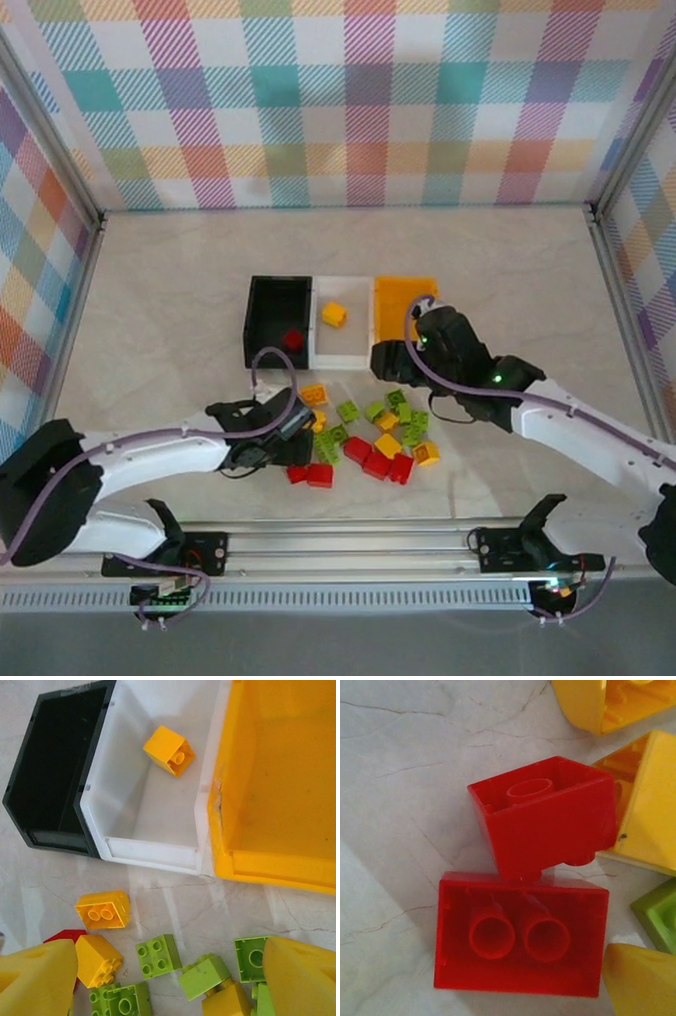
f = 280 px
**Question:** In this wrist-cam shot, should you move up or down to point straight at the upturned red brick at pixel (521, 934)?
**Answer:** Up

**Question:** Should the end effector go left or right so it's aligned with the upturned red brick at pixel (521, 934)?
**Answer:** Right

